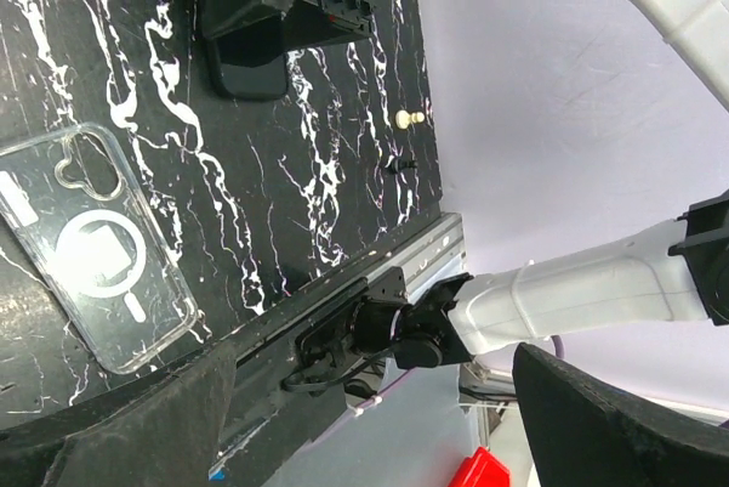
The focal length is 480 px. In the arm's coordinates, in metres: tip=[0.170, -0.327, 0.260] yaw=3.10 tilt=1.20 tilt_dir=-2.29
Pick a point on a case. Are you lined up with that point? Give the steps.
Case: pixel (77, 211)
Spot straight below the gripper: (26, 310)
Offset right in the image: about 0.028 m
Offset up in the image: about 0.059 m
Image right, in the arm's axes = (cos(yaw), sin(yaw)) = (cos(3.10), sin(3.10)) = (-0.999, 0.042)
Image up, in the arm's axes = (-sin(yaw), cos(yaw)) = (-0.042, -0.999)
Move = offset right * image right + offset up * image up = 0.028 * (-0.999, 0.042) + 0.059 * (-0.042, -0.999) = (-0.030, -0.058) m
Target = tip + move = (0.170, -0.327) + (-0.030, -0.058) = (0.140, -0.385) m
Distance to move = sqrt((-0.030)^2 + (-0.058)^2) = 0.065 m
Lined up (within 0.02 m)? 0.065 >= 0.02, so no
